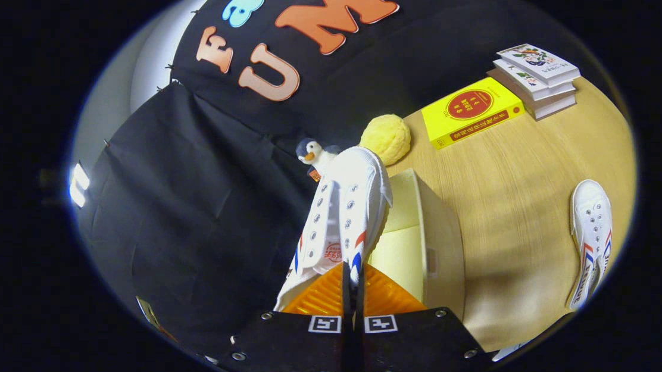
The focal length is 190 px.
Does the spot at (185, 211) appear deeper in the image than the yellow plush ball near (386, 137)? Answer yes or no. yes
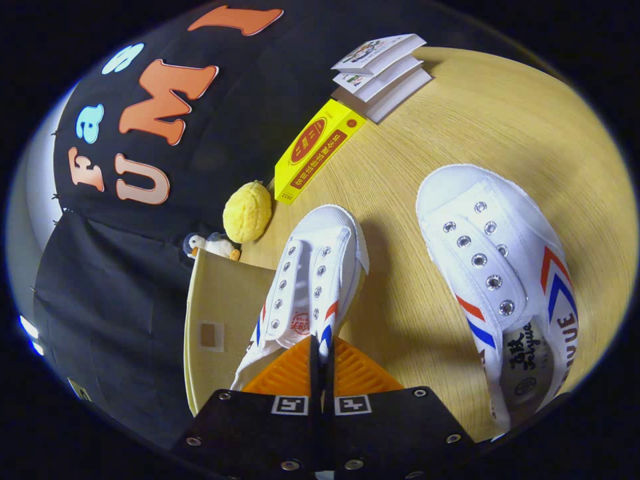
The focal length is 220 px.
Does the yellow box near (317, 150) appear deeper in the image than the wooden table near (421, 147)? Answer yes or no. yes
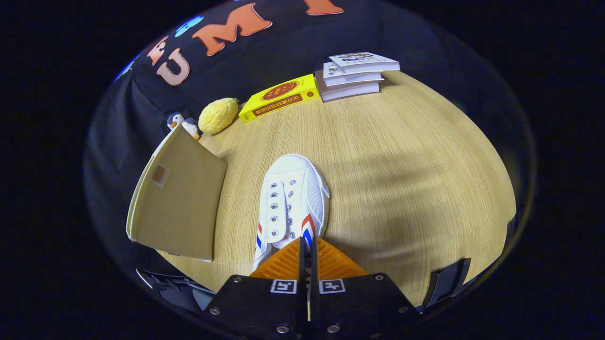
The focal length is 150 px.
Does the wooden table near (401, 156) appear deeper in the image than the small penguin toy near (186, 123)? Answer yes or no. no
